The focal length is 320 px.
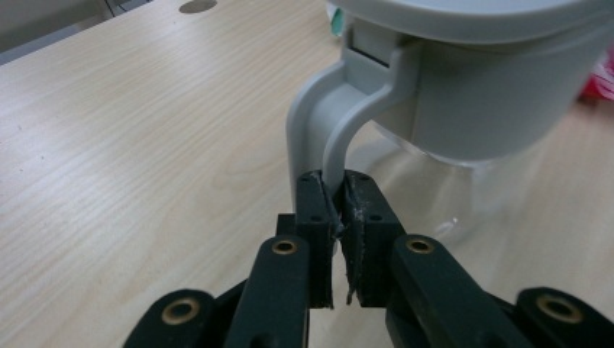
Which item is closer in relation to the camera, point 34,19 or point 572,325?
point 572,325

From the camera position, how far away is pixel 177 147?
0.219 meters

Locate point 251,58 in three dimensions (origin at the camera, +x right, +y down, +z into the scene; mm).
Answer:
(-52, -108, 295)

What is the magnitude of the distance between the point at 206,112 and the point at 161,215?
0.096m

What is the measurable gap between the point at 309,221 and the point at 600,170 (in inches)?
7.47

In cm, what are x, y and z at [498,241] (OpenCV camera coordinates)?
(9.3, 3.3, 15.2)

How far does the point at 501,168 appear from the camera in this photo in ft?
0.593

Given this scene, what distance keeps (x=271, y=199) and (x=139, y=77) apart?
20.3 cm

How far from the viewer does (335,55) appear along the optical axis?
28.4cm

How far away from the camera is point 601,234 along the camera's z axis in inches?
5.88

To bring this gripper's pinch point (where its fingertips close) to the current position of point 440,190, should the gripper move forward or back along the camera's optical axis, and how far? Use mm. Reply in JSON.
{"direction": "forward", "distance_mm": 61}

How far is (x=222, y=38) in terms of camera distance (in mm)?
331

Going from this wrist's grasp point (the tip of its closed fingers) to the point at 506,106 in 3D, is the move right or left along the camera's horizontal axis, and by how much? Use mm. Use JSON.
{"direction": "right", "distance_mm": 42}

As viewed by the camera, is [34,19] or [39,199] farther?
[34,19]

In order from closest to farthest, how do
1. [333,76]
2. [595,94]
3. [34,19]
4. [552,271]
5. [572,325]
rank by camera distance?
1. [572,325]
2. [333,76]
3. [552,271]
4. [595,94]
5. [34,19]

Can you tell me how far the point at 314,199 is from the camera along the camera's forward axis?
0.089 metres

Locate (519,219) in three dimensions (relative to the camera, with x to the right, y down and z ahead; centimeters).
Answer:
(10.8, 2.3, 15.8)

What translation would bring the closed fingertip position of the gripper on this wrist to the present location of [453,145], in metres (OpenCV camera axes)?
(0.034, -0.016, -0.020)

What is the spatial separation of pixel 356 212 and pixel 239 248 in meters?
0.096

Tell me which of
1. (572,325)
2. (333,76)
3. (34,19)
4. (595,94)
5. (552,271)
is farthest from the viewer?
(34,19)

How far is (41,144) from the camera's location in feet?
0.775

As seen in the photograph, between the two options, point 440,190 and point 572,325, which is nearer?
point 572,325

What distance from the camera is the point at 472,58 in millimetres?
74

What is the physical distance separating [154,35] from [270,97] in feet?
0.663

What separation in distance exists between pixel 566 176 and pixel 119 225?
25.4 cm

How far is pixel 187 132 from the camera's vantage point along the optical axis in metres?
0.229

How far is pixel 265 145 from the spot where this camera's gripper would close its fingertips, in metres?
0.108
